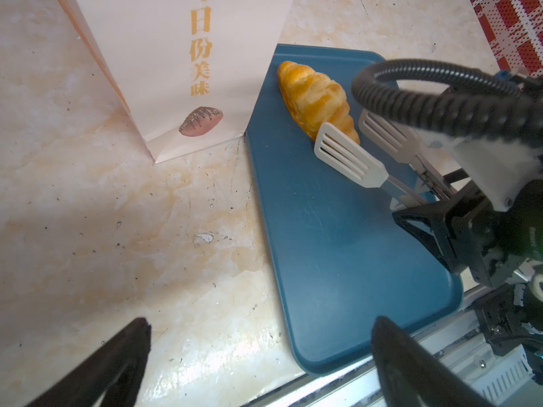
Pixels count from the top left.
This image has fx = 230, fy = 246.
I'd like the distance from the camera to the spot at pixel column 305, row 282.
26.5 cm
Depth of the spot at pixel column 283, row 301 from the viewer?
25.0 cm
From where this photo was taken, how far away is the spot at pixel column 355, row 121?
33.9 cm
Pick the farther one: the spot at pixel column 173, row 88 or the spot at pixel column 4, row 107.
the spot at pixel column 4, row 107
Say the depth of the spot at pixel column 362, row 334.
27.6 cm
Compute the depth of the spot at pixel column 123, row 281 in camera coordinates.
20.8 cm
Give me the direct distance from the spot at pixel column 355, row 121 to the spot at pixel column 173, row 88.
26.5 cm
